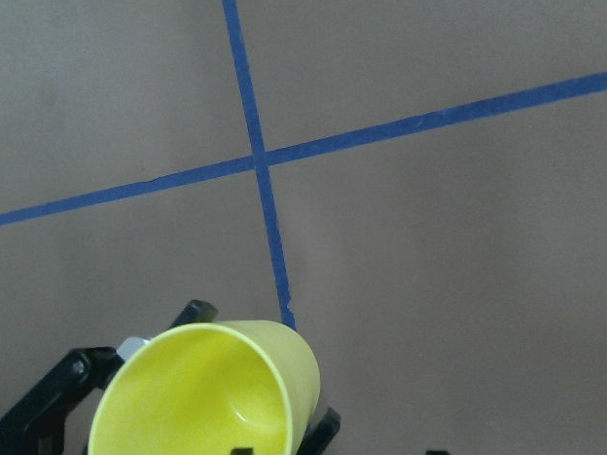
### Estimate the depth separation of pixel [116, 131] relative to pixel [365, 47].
The gap is 7.0 centimeters.

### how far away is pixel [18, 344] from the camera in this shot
Roughly 41.3 centimeters from the viewpoint.

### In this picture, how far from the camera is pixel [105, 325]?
Approximately 37.5 centimeters.

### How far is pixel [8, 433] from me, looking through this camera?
That's 17.9 centimeters.

